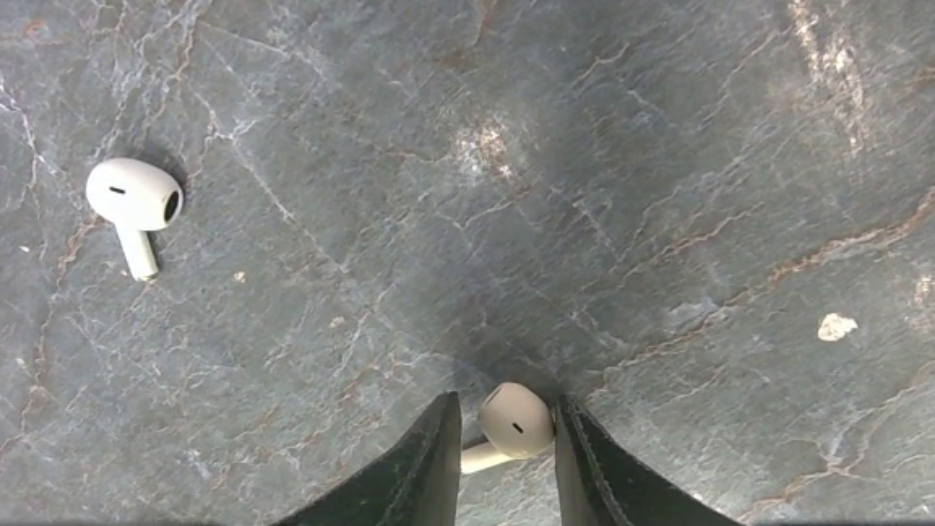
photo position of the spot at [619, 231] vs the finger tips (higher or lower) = higher
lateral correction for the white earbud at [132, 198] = left
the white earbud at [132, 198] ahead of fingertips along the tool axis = 3 centimeters
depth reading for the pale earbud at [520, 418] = 15 centimeters
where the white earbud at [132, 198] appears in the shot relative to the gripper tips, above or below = above
